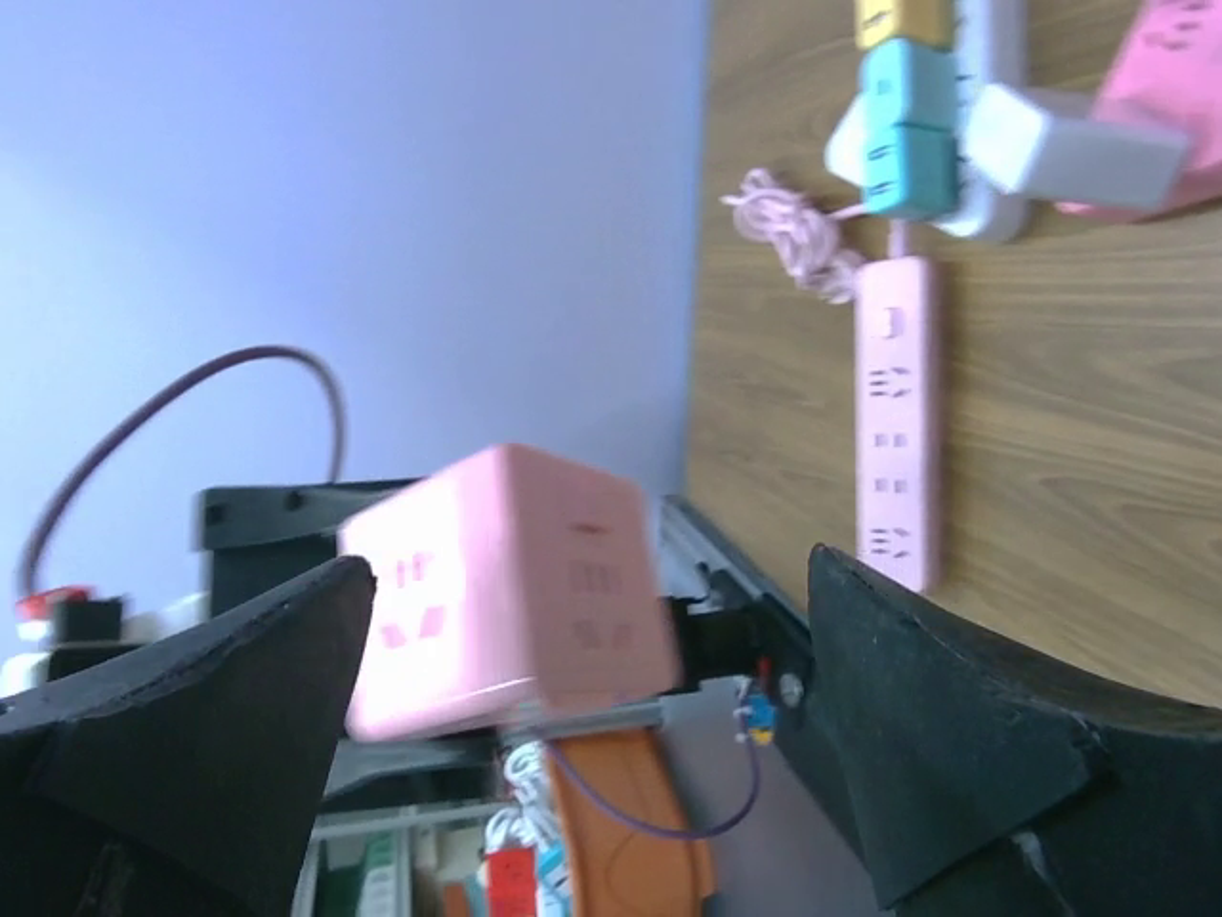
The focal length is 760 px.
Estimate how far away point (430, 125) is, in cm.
78.7
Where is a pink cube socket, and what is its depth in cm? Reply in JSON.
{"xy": [520, 612], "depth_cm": 16.0}
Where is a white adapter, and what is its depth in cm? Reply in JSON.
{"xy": [1037, 142], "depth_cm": 26.0}
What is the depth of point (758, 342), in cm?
70.9
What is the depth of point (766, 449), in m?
0.702
